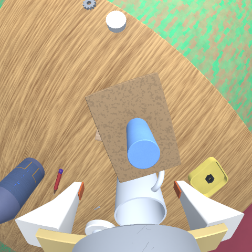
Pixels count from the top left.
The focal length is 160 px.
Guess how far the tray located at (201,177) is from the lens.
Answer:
~34.6 cm
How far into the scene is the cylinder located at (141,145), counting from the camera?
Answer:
~13.4 cm
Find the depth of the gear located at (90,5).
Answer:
~23.6 cm
